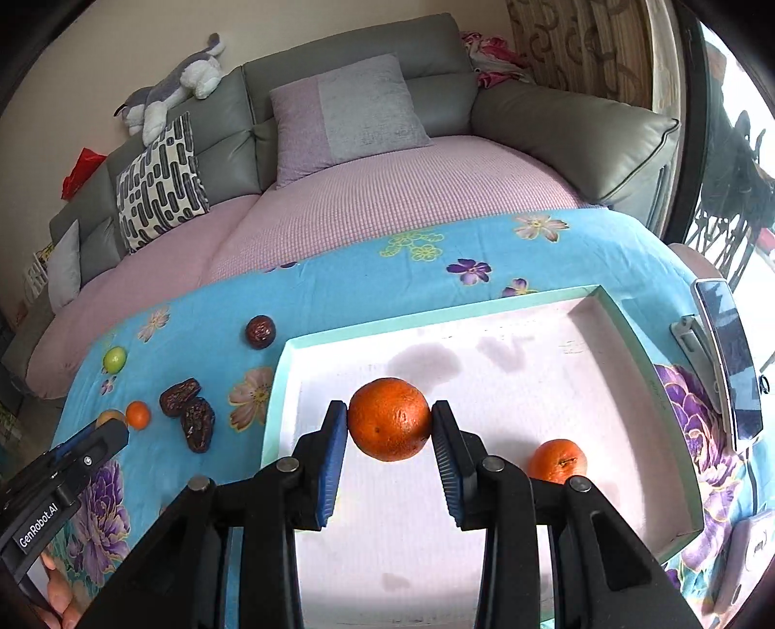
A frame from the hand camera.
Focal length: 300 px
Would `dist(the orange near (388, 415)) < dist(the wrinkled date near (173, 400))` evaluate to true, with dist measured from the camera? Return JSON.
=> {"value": "yes"}
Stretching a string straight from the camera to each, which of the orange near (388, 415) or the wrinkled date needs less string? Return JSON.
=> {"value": "the orange"}
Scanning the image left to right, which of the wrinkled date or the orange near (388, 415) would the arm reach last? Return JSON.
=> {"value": "the orange"}
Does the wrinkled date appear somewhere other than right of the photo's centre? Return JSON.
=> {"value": "yes"}
